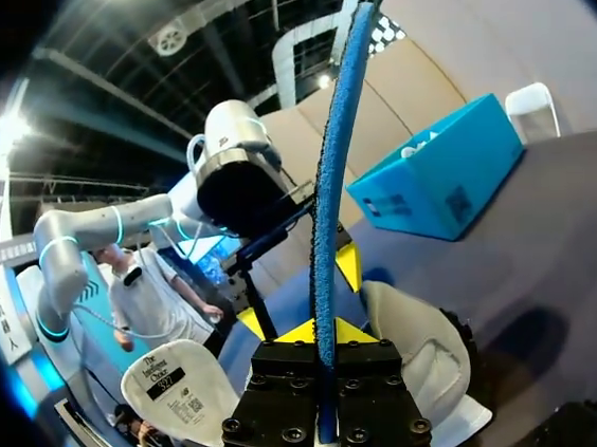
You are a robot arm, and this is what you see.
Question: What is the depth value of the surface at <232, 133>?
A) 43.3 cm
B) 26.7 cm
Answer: B) 26.7 cm

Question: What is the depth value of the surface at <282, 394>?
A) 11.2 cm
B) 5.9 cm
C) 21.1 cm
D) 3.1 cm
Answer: B) 5.9 cm

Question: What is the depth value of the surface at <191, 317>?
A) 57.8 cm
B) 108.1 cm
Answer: B) 108.1 cm

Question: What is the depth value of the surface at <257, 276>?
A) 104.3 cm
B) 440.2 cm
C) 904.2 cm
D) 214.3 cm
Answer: D) 214.3 cm

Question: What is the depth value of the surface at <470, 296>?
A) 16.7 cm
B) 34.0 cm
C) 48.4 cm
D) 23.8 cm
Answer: A) 16.7 cm

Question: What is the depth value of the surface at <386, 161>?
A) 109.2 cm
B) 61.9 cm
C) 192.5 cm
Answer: B) 61.9 cm

